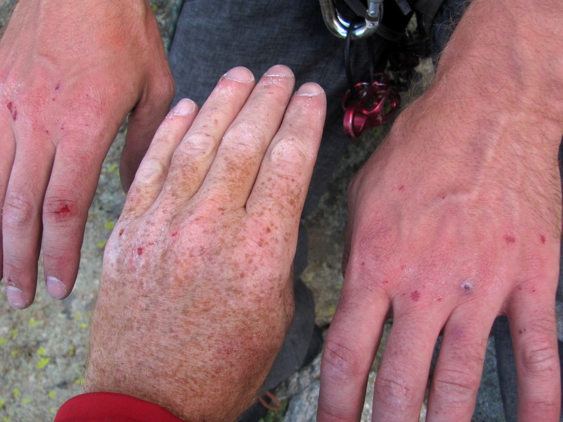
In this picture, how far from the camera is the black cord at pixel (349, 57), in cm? Roughly 42.0 cm.
